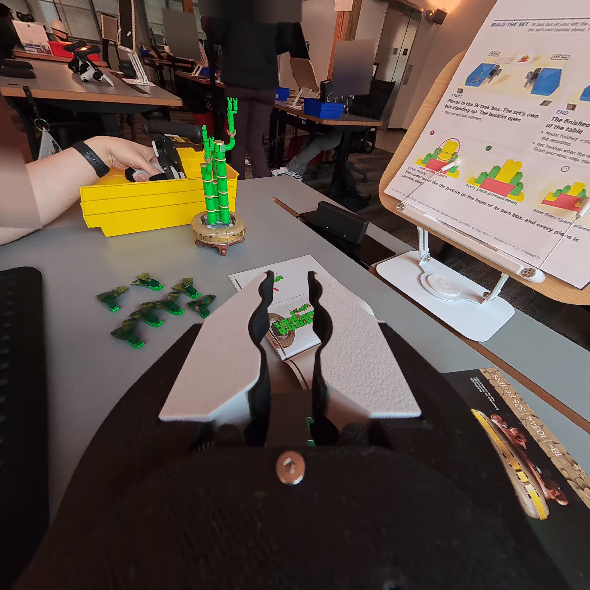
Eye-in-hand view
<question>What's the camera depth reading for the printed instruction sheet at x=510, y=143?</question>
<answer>31.3 centimeters</answer>
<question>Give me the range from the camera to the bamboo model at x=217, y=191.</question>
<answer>43.8 centimeters</answer>
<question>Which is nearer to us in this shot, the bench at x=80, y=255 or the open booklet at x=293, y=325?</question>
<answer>the open booklet</answer>
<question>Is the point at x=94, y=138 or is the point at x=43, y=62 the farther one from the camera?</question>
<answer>the point at x=43, y=62</answer>
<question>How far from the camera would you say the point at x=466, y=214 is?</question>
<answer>34.6 centimeters</answer>
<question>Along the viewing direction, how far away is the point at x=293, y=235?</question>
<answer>57.3 centimeters</answer>
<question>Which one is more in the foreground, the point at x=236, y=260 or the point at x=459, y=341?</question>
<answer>the point at x=459, y=341</answer>
